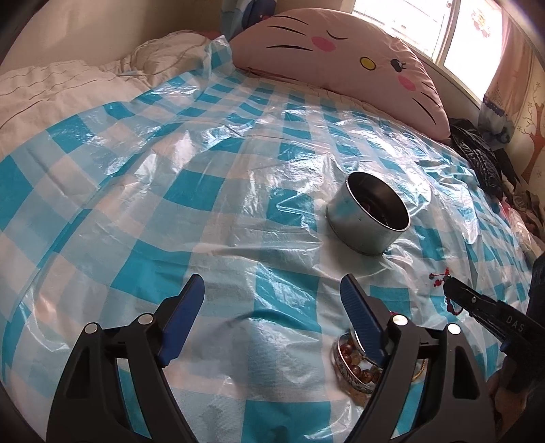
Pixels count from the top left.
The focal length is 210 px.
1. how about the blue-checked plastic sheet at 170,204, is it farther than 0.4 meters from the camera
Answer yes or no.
no
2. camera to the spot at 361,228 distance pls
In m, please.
Close to 0.21 meters.
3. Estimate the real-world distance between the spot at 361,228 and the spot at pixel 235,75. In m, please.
About 0.70 meters, straight-line.
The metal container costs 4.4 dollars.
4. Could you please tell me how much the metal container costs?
4.4 dollars
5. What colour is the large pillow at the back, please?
The large pillow is pink.
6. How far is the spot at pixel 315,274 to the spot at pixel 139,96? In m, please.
It's about 0.43 meters.
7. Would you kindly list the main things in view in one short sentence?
There is a pink cat-face pillow, a patterned plastic sheet, a silver metal container on its side, a shiny round object and black gripper fingers.
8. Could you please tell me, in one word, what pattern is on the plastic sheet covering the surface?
Checked
